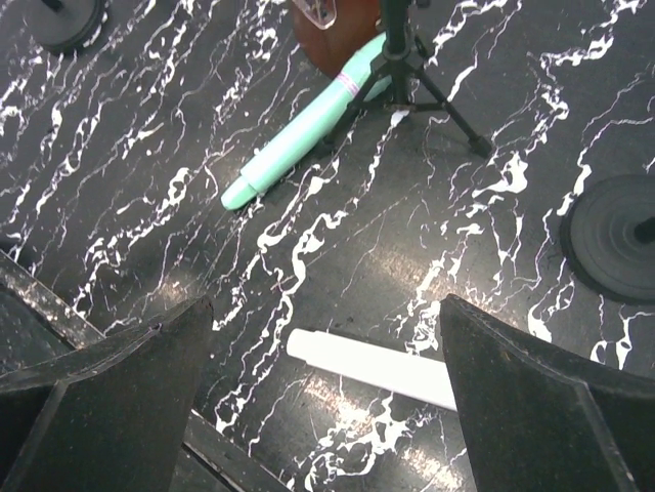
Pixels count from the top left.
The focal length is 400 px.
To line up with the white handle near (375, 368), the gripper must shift right.
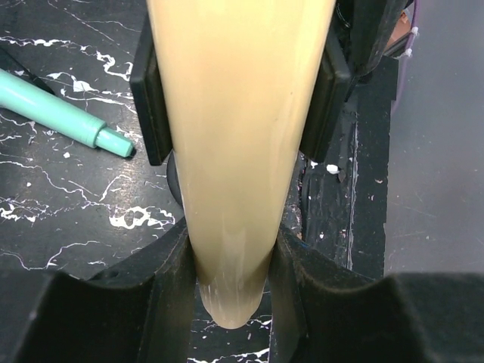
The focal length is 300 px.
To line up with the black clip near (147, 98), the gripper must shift left.
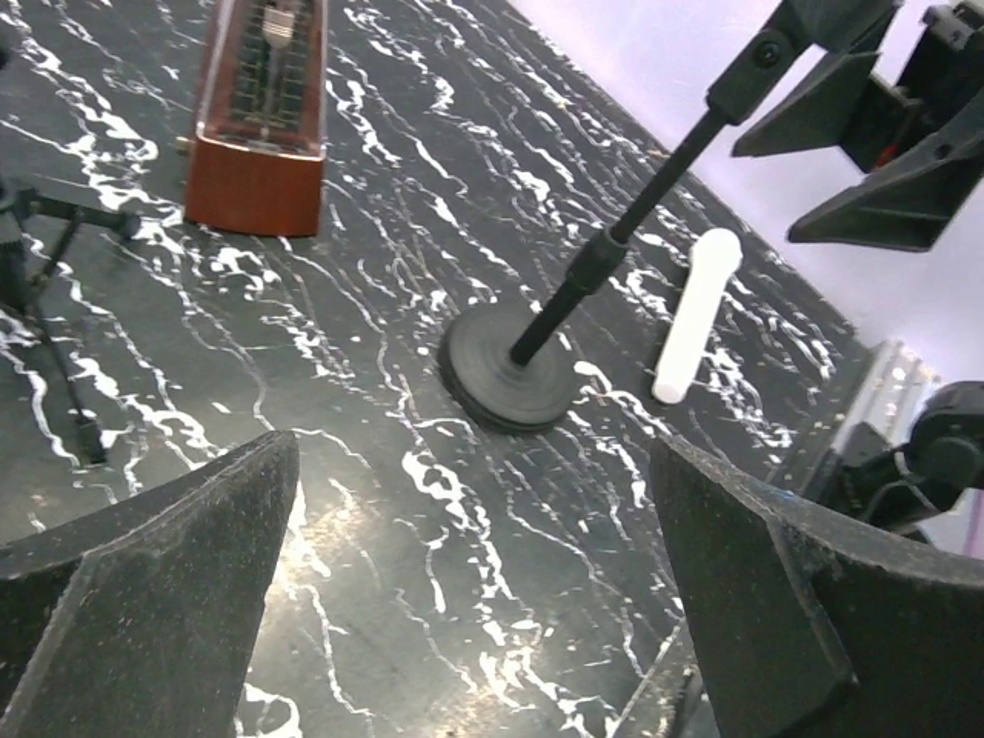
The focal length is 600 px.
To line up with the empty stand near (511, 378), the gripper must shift right.
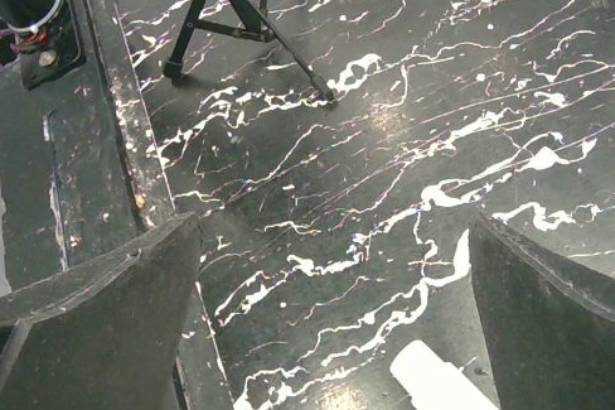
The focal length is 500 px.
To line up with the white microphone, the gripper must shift right.
